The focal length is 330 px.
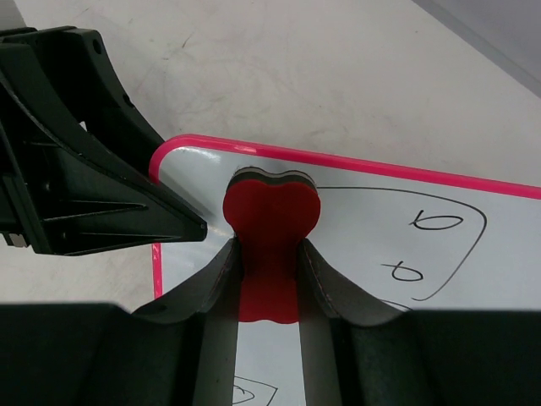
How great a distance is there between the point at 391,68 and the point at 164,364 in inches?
16.55

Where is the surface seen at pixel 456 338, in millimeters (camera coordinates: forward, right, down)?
(33, 19, 13)

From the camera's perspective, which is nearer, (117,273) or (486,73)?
(117,273)

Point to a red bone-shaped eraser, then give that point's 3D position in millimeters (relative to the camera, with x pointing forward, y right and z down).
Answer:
(270, 206), at (130, 0, 0)

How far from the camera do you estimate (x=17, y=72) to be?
0.419ft

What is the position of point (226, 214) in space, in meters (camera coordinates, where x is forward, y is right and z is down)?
(0.130, -0.018, 0.003)

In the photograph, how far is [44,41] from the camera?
0.161m

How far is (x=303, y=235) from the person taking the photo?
0.136 meters

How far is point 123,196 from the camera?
169 mm

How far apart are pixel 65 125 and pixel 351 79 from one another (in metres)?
0.325

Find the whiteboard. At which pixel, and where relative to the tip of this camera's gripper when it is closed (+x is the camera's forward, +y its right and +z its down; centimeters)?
(380, 203), offset (4.1, 6.5, -2.0)

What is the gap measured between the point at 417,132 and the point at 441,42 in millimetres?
120

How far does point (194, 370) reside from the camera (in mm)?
61

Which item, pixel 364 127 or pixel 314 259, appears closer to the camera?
pixel 314 259

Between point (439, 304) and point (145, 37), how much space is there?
16.16 inches

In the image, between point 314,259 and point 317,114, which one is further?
point 317,114

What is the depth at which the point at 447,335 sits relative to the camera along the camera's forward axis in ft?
0.109

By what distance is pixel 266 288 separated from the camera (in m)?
0.147

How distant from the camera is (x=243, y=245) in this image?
0.446ft
